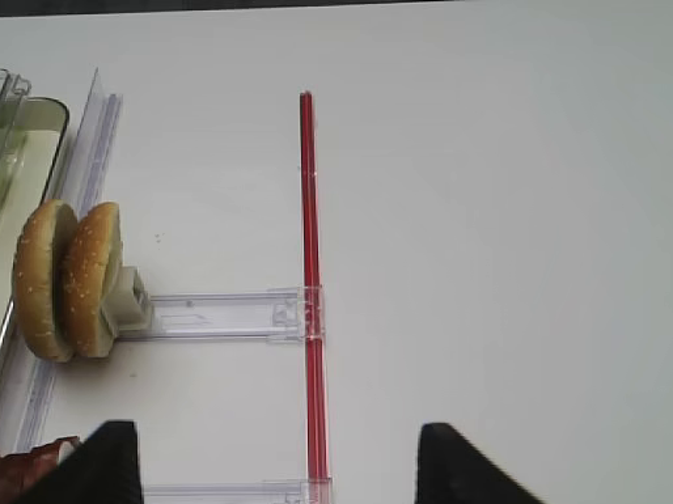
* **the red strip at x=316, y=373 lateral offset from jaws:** right by 0.9 inches
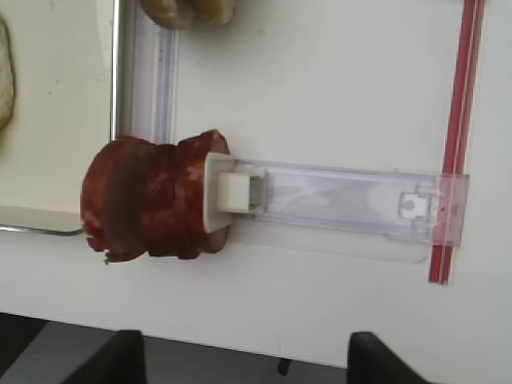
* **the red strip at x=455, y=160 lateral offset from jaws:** right by 4.4 inches
